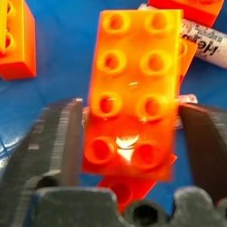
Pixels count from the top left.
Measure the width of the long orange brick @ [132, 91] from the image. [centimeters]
About 3.2 cm, judging by the image.
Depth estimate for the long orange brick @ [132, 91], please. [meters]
It's 0.111 m away.
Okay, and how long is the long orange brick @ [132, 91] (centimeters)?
I'd guess 6.4 cm.
